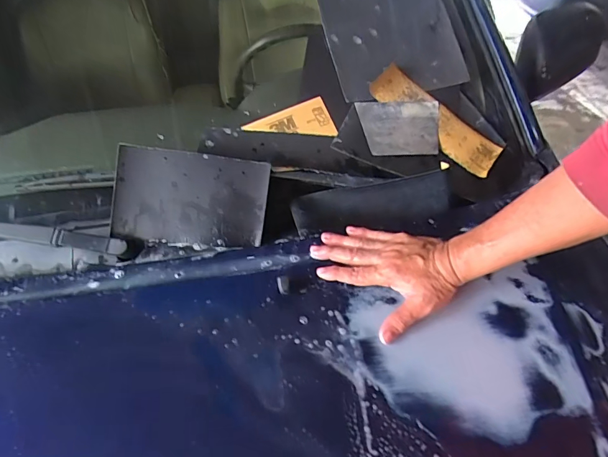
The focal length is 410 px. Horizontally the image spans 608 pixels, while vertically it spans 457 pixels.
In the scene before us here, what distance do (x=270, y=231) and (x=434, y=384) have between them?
303 mm

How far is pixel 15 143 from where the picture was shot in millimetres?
905

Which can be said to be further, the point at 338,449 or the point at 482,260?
the point at 482,260

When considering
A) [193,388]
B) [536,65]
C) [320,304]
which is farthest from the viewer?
[536,65]

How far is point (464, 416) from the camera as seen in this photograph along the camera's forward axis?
16.56 inches

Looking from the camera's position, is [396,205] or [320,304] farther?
[396,205]

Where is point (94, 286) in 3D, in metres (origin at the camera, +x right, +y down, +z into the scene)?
(-0.277, 0.076, 0.539)

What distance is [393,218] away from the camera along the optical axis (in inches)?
24.09

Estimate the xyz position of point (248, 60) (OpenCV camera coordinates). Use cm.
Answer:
(-14.4, -43.8, 107.0)

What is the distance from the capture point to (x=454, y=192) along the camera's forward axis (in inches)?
24.03

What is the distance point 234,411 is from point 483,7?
0.84 meters

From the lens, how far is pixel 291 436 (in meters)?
0.41

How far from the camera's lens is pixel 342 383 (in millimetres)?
441

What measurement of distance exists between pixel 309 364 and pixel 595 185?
1.086 ft

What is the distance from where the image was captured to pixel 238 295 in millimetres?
516

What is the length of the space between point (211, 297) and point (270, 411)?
0.16 meters

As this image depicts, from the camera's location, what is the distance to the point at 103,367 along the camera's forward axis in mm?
460

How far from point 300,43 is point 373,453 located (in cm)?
97.5

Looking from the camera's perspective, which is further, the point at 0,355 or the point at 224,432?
the point at 0,355

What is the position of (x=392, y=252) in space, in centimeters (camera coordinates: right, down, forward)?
(11.1, 3.0, 51.3)

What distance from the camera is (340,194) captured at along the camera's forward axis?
0.63m

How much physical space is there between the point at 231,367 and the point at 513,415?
302mm

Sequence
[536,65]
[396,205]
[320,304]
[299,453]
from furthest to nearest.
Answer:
[536,65], [396,205], [320,304], [299,453]
